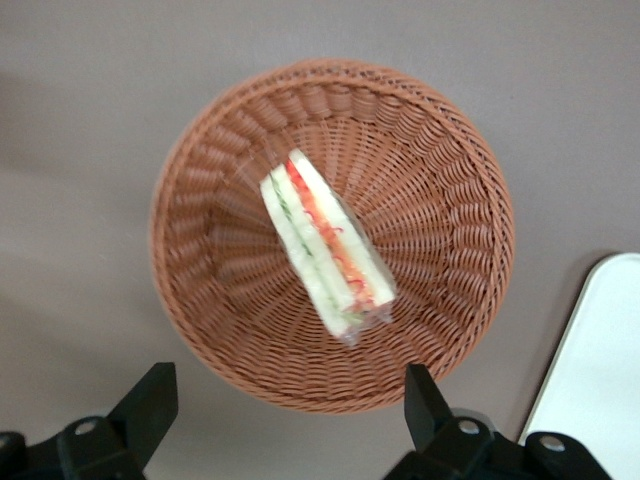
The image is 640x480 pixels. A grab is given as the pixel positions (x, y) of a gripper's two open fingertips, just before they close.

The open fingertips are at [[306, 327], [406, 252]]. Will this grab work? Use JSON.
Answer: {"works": true}

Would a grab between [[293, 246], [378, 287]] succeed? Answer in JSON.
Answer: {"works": false, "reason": "finger_hits_object"}

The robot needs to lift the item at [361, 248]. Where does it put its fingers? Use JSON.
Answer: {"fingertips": [[302, 296], [372, 235]]}

